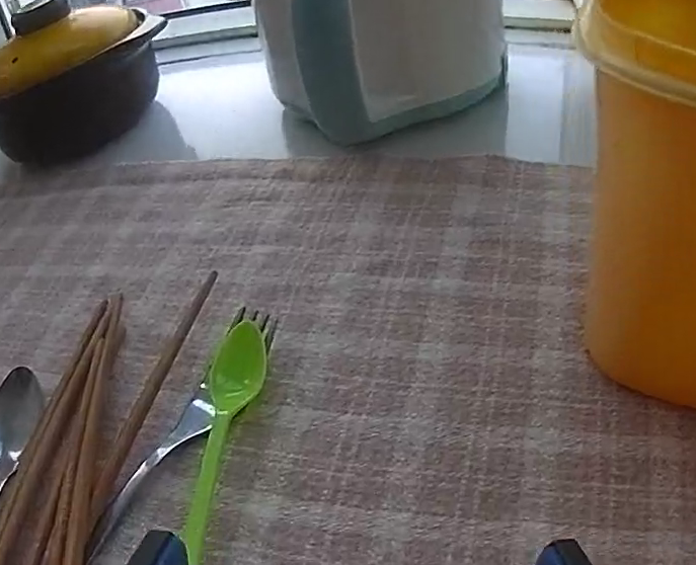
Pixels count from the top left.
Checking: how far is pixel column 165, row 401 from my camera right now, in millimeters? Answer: 261 mm
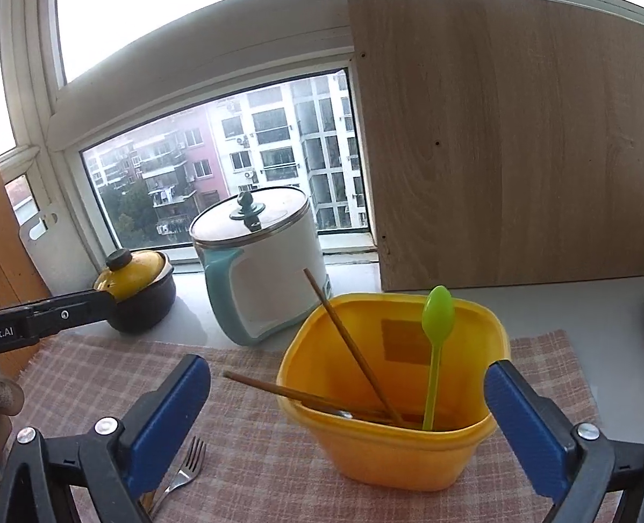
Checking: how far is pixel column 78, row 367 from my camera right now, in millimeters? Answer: 440 mm
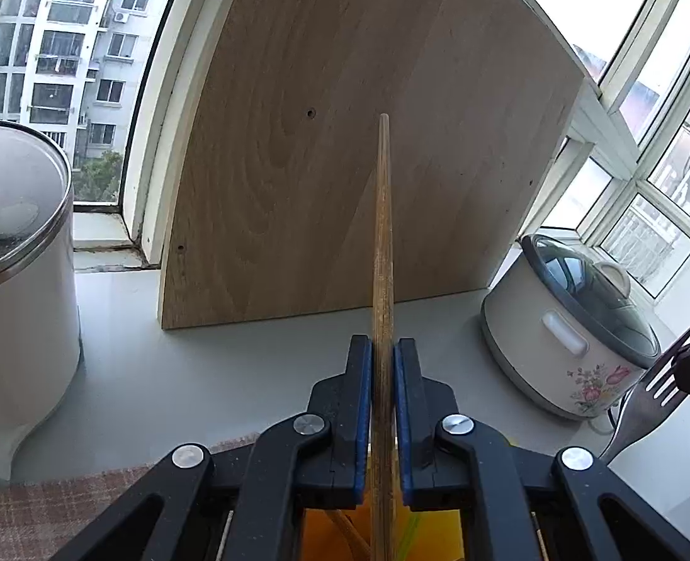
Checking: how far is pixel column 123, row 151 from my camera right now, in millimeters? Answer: 334 mm
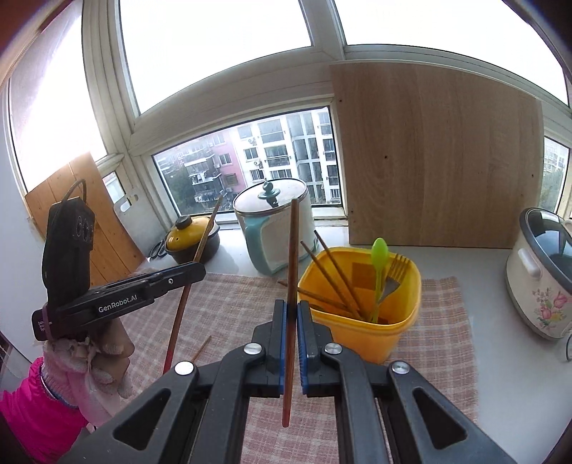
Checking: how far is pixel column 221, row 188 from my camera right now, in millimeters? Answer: 699 mm
